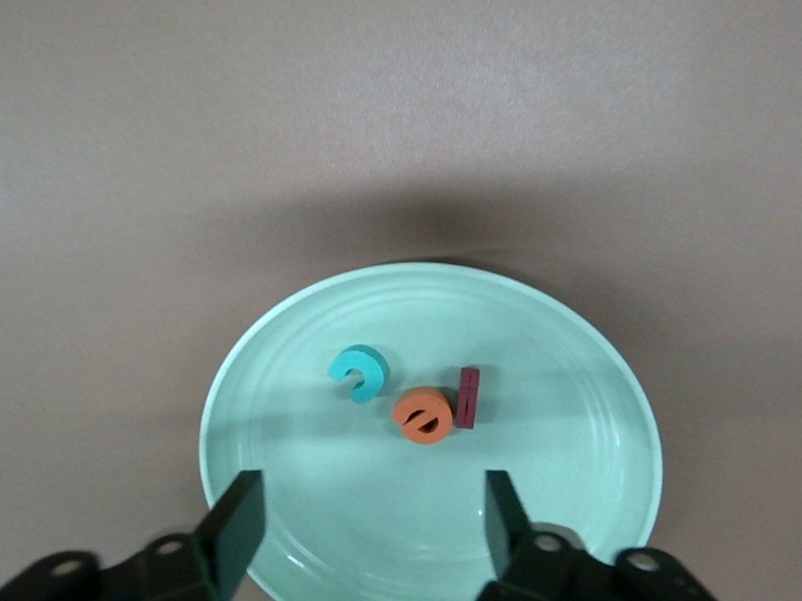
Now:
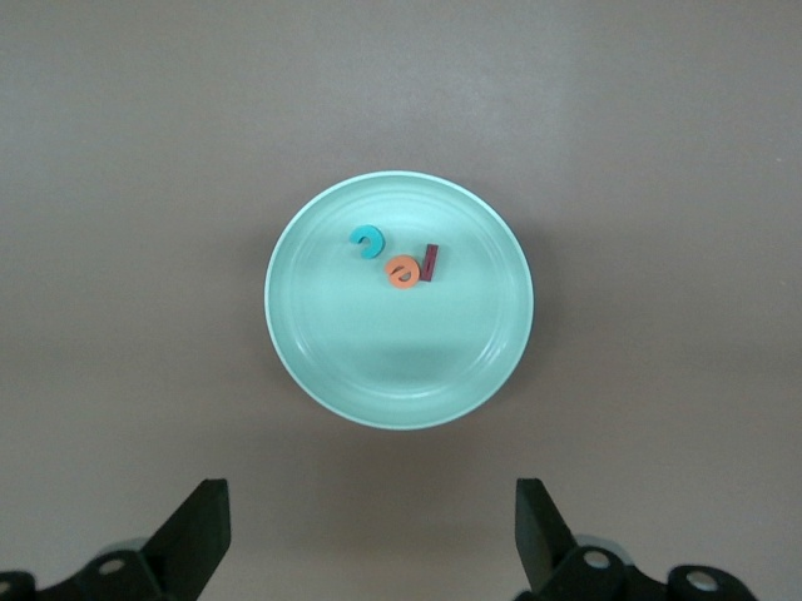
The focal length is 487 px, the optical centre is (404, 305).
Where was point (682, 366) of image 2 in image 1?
out of view
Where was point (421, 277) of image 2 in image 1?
[456, 423]
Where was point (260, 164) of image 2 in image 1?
[171, 264]
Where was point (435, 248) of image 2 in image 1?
[475, 374]
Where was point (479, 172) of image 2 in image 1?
[538, 235]
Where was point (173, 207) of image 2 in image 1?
[53, 343]
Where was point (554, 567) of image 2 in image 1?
on the gripper
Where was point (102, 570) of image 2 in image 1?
on the gripper
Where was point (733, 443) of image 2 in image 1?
out of view
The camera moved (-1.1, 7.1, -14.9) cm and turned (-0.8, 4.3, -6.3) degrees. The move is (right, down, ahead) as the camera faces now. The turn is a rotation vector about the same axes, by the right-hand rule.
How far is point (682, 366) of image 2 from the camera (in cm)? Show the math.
Match in image 1: out of view, so can't triangulate
Estimated depth ≈ 38.5 cm
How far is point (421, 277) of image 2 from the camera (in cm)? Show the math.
Match in image 1: (456, 423)
Lens distortion: small
Without the rotation = (456, 423) rotated by (0.8, -4.3, 6.3) degrees = (406, 418)
Parallax in y = 418 − 277 = 141 px
Pixels from centre = 418 − 305 = 113 px
Depth = (focal length × move down − pixels from centre × move ahead) ÷ parallax = (487 × 7.1 − 113 × (-14.9)) ÷ 141 = (3457.7 − (-1683.7)) ÷ 141 = 5141.4 ÷ 141 = 36.5 cm
